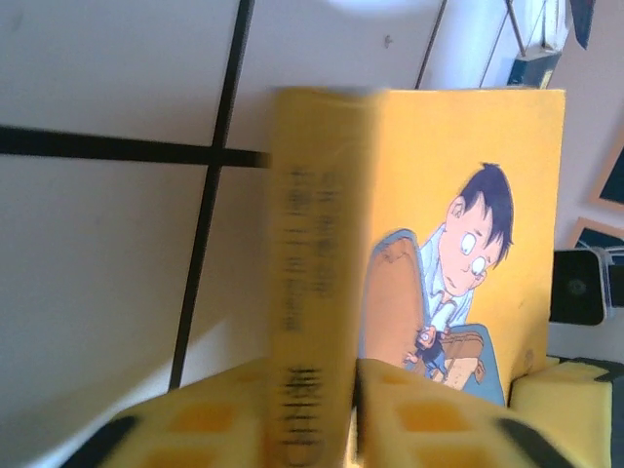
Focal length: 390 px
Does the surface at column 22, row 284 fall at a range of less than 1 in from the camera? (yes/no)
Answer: No
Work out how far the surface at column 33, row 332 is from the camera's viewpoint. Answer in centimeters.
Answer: 6.4
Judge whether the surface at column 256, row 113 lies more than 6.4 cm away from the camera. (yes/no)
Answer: Yes
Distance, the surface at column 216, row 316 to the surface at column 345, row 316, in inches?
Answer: 2.1
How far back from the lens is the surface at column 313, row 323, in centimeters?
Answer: 6.1
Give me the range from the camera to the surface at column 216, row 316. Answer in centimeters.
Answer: 10.4
